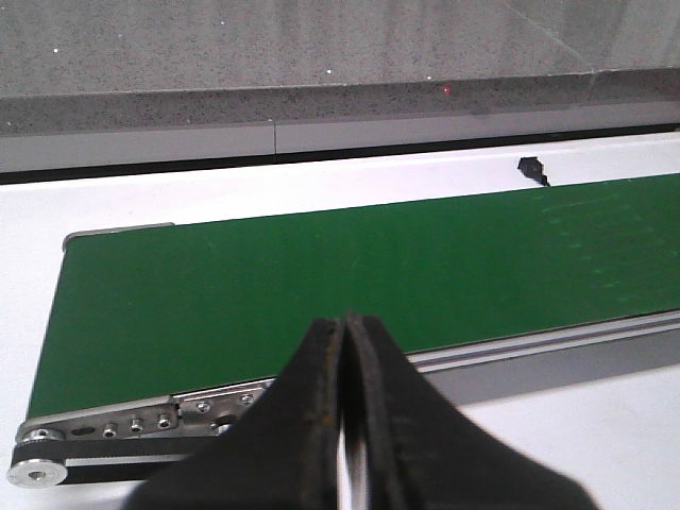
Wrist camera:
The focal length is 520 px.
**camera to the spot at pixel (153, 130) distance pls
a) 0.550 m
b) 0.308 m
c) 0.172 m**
a

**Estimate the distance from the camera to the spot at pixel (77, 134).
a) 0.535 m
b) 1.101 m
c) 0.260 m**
a

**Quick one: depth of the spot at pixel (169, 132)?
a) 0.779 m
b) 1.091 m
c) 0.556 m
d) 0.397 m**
c

